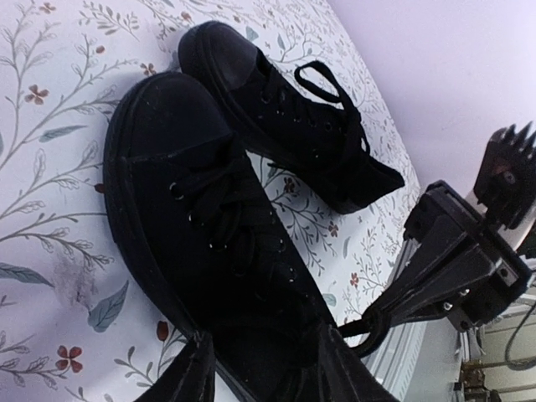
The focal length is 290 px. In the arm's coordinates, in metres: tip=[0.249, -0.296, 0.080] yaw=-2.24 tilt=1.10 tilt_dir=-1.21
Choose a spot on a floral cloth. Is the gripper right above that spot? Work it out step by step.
Floral cloth: at (85, 337)
Where the gripper would land: (171, 329)
Offset right in the image ≈ -0.048 m
Offset up in the image ≈ -0.009 m
Image right, in the arm's axes = (cos(yaw), sin(yaw)) = (cos(-2.24), sin(-2.24)) = (-0.620, -0.784)
Image up, in the arm's axes = (-sin(yaw), cos(yaw)) = (0.784, -0.620)
Move = offset right × image right + offset up × image up = -0.048 × (-0.620, -0.784) + (-0.009) × (0.784, -0.620) = (0.023, 0.043) m
New position = tip + move = (0.249, -0.296) + (0.023, 0.043) = (0.272, -0.253) m
Distance to move = √(0.023² + 0.043²) = 0.049 m
Lined up (within 0.02 m)? 0.049 ≥ 0.02, so no
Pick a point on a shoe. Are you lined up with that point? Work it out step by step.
Shoe: at (313, 140)
Where the gripper would land: (171, 329)
Offset right in the image ≈ 0.082 m
Offset up in the image ≈ 0.141 m
Image right, in the arm's axes = (cos(yaw), sin(yaw)) = (cos(-2.24), sin(-2.24)) = (-0.620, -0.784)
Image up, in the arm's axes = (-sin(yaw), cos(yaw)) = (0.784, -0.620)
Move = offset right × image right + offset up × image up = 0.082 × (-0.620, -0.784) + 0.141 × (0.784, -0.620) = (0.060, -0.152) m
New position = tip + move = (0.249, -0.296) + (0.060, -0.152) = (0.309, -0.448) m
Distance to move = √(0.060² + (-0.152)²) = 0.163 m
Lined up (within 0.02 m)? 0.163 ≥ 0.02, so no
